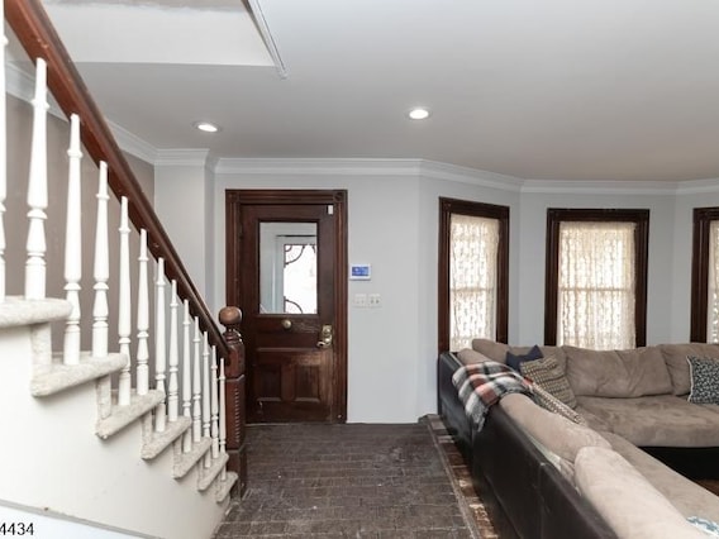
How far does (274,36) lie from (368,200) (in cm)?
185

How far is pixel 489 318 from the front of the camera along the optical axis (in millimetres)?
3839

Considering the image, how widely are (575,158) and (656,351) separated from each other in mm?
1863

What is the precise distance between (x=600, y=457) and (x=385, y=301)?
2.19 m

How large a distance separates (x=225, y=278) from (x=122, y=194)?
6.89 ft

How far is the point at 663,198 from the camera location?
3.96 metres

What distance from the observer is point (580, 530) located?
109 centimetres

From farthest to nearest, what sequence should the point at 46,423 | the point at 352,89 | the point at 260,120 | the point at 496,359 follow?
1. the point at 496,359
2. the point at 260,120
3. the point at 352,89
4. the point at 46,423

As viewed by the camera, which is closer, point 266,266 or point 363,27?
point 363,27

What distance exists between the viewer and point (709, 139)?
265 cm

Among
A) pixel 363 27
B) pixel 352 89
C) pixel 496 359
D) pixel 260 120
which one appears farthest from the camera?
pixel 496 359

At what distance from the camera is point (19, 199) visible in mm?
1833

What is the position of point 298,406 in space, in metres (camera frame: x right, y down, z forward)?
(-0.54, 1.22, 3.38)

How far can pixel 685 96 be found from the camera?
201cm

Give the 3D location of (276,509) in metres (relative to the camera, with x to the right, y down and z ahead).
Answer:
(-0.47, 1.36, 2.17)

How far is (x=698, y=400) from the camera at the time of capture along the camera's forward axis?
9.60ft

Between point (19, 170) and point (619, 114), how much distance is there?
3.24m

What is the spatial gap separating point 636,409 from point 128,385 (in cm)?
329

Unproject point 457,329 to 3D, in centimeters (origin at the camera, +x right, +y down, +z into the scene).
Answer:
(96, 58, 366)

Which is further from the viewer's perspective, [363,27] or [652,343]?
[652,343]

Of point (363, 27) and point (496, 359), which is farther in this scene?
point (496, 359)

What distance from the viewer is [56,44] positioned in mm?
984

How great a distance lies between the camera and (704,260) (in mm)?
3813
